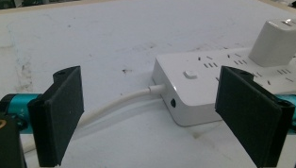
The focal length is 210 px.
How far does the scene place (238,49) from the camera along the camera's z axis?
284 millimetres

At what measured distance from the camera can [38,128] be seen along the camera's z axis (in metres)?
0.07

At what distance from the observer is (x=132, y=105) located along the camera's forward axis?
22.2 centimetres

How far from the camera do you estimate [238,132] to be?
0.313 feet

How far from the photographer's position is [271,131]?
7.5cm

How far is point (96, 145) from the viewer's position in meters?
0.18

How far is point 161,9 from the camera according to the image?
451 millimetres

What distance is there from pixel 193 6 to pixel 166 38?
0.625ft

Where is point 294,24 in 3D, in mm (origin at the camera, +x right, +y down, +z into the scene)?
(163, -67, 238)

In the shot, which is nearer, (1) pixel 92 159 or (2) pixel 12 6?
(1) pixel 92 159

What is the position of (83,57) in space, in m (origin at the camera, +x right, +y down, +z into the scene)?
(-0.091, -0.038, 0.279)

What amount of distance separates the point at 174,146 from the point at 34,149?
0.403ft

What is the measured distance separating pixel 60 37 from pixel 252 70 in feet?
0.91

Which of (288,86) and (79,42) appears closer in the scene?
(288,86)

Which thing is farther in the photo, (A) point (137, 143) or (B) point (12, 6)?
(B) point (12, 6)

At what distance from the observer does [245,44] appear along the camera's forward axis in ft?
1.20

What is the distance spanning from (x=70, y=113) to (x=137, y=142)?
0.11 m
